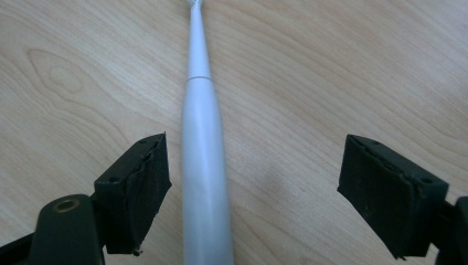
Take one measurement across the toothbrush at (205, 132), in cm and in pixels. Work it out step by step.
Real size ~ 2.3 cm
Edge pixels: (182, 133), (221, 132)
Size in the image = sqrt((221 - 182)**2 + (133 - 132)**2) = 39 px
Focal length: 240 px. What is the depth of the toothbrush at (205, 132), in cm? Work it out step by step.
Depth = focal length * real size / size in the image = 240 * 2.3 / 39 = 14.2 cm
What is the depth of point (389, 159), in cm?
7.3
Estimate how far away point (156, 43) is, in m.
0.17
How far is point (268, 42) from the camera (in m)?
0.17
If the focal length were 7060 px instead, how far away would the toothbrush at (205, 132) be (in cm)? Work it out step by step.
Depth = focal length * real size / size in the image = 7060 * 2.3 / 39 = 416.4 cm
